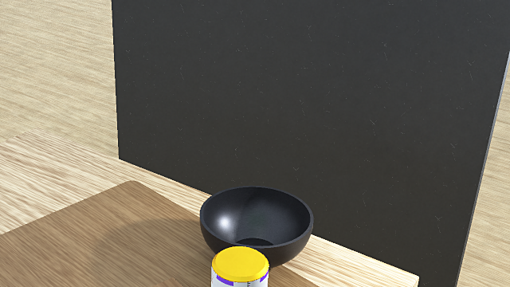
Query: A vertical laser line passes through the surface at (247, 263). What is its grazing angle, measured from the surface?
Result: 90 deg
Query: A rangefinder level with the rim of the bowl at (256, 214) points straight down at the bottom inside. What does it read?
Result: 0.07 m
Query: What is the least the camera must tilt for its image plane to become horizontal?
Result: 63 deg
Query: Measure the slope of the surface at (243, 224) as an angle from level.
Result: 41 deg
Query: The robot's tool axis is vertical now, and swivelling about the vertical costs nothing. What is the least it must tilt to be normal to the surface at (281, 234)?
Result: 39 deg
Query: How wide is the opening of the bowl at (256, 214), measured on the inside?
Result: 0.15 m
